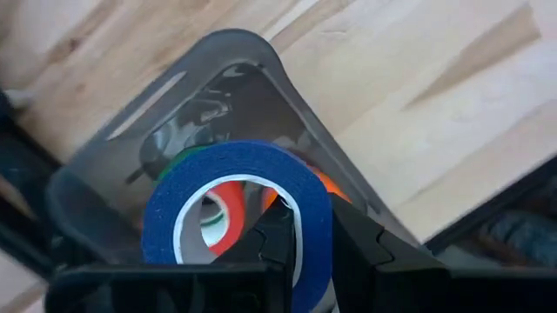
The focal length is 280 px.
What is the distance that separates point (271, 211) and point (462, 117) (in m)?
0.222

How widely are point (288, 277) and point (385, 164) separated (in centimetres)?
19.6

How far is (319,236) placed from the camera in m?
0.083

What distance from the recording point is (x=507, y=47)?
0.219 metres

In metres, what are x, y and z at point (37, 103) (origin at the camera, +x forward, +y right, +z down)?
(0.201, -0.175, -0.040)

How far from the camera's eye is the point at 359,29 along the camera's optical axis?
0.206 meters

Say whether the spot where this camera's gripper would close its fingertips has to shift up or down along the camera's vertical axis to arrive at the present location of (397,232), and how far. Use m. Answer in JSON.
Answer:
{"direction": "down", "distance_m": 0.051}

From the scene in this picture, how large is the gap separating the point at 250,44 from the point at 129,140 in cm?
11.7

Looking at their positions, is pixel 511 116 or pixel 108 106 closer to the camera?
pixel 108 106

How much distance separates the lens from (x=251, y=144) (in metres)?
0.082

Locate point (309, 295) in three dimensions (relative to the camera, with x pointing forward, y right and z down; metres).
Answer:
(0.084, 0.009, 0.041)

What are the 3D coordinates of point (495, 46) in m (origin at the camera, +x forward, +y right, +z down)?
(0.218, 0.169, -0.088)

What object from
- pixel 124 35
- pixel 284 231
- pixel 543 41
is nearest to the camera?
pixel 284 231

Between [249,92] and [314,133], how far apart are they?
6.1cm

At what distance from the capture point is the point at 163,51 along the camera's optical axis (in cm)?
19.9

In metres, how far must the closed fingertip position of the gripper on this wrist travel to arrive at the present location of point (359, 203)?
0.155

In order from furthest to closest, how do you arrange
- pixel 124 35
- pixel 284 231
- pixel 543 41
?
pixel 543 41 > pixel 124 35 > pixel 284 231

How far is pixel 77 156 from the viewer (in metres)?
0.216

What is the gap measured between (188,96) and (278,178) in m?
0.153

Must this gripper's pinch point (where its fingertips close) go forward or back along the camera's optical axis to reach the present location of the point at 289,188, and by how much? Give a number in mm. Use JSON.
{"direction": "back", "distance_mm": 27}

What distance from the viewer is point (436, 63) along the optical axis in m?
0.218

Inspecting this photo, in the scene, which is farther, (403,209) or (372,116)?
(403,209)

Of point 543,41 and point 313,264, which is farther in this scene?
point 543,41

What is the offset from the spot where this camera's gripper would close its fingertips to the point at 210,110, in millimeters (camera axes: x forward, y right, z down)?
(104, -63, -55)

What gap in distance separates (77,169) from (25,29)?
0.329ft

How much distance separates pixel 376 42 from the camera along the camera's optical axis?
20.9 cm

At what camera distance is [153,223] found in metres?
0.084
